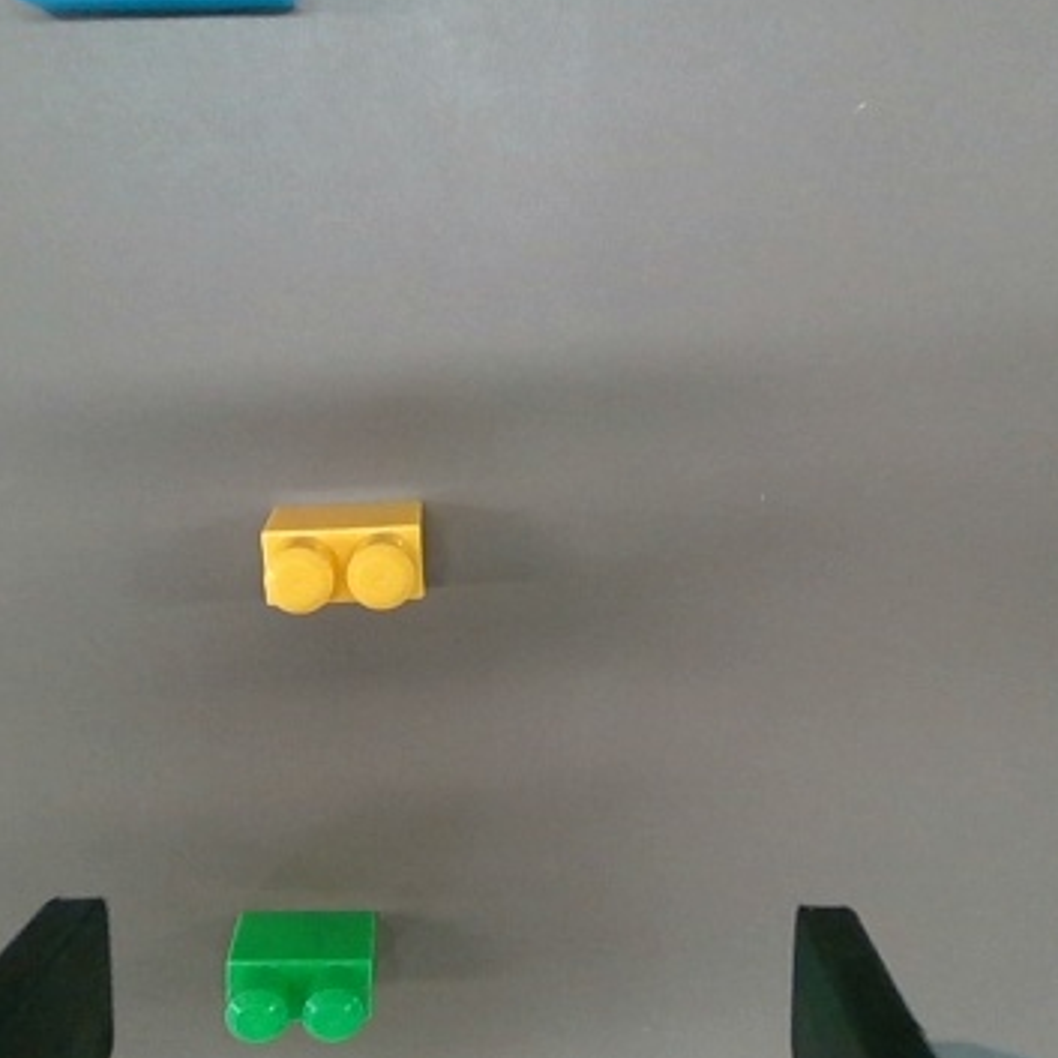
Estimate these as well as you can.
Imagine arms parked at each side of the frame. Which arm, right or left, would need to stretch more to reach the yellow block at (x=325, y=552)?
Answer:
right
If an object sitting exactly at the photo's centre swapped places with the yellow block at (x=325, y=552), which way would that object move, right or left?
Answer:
left
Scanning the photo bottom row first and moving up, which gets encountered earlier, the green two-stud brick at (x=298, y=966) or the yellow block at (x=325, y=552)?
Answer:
the green two-stud brick
